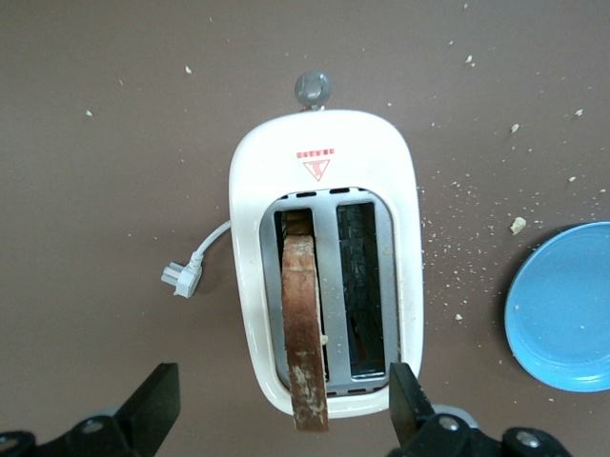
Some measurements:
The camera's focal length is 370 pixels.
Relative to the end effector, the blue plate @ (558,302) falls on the right.
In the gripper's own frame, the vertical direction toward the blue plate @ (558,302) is down.
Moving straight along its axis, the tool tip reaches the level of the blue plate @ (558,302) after 25.1 cm.
